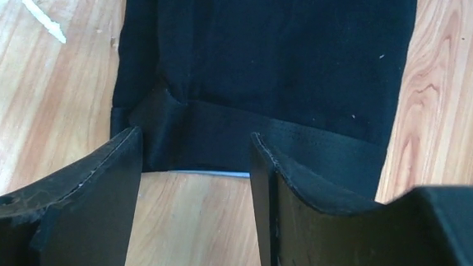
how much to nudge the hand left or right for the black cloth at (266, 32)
right 3.7 cm
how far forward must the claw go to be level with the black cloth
6.9 cm
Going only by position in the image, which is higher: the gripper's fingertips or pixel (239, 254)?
the gripper's fingertips
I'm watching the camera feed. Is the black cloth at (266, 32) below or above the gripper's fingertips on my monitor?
above
